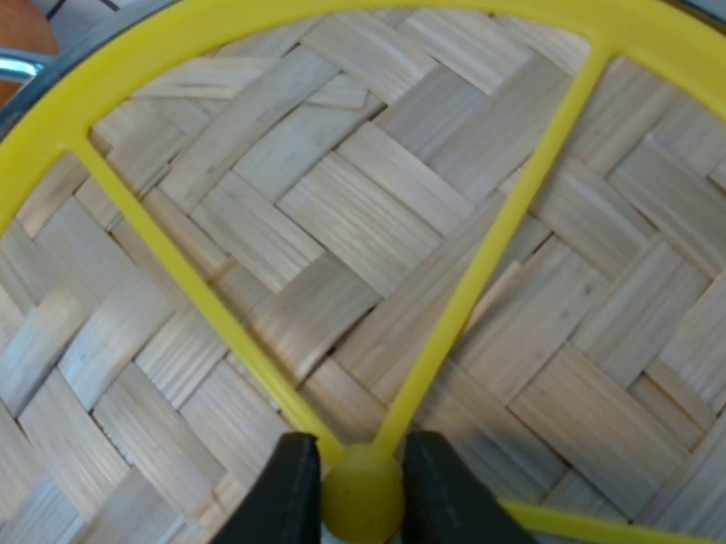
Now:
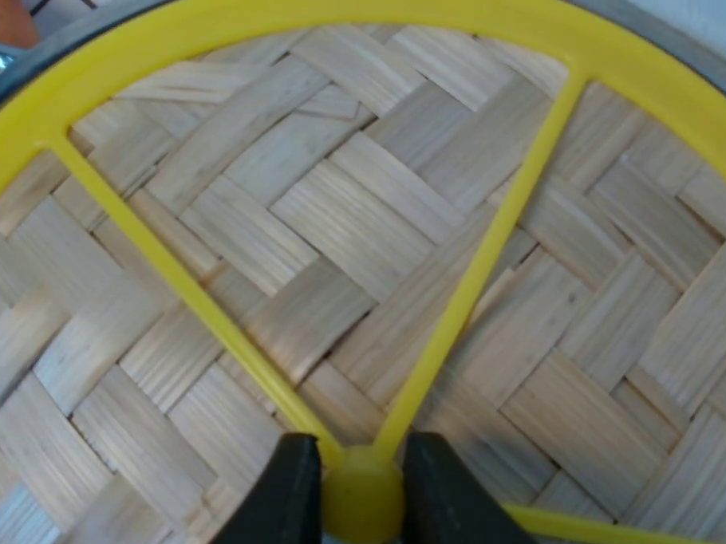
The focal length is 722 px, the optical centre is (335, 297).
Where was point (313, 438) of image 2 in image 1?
on the gripper
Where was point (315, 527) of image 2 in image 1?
on the gripper
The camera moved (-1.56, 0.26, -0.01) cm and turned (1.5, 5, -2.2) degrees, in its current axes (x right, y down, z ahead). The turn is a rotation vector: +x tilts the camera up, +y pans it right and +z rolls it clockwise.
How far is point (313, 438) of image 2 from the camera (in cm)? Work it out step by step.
Match in image 1: it moves with the camera, so can't triangulate
Depth by eye ≈ 11.1 cm
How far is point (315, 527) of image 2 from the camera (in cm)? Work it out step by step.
Match in image 1: it moves with the camera, so can't triangulate
Depth by eye ≈ 10.0 cm
